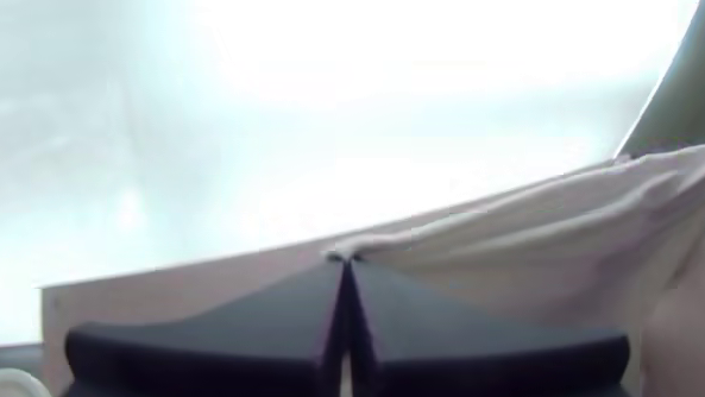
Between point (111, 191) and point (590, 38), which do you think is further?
point (590, 38)

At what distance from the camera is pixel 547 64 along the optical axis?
68.6 centimetres

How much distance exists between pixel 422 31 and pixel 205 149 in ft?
1.095

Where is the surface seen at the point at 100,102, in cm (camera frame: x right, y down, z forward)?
(-29.0, -10.4, 39.8)

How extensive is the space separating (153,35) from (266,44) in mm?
133

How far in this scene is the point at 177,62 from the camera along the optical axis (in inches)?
16.18

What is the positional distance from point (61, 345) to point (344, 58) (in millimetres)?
490

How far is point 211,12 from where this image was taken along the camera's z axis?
0.389 m

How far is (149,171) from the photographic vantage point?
49.1 centimetres

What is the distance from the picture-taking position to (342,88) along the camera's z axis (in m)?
0.536

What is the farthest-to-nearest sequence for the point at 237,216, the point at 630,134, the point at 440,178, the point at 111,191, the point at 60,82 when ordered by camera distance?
the point at 630,134 → the point at 440,178 → the point at 237,216 → the point at 111,191 → the point at 60,82

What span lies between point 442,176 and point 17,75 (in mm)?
712

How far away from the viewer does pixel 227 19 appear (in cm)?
40.3

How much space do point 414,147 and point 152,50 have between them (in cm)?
44.4

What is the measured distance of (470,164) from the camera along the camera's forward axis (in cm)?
79.0

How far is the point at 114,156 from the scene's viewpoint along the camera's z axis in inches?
17.80

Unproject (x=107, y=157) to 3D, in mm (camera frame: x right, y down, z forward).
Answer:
(-307, -46, 449)

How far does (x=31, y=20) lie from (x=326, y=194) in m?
0.501

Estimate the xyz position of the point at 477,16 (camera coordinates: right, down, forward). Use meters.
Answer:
(0.186, -0.265, 0.542)

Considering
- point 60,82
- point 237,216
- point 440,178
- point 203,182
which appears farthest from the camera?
point 440,178

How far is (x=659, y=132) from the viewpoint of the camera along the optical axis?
1.118 metres

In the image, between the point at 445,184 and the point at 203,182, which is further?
the point at 445,184
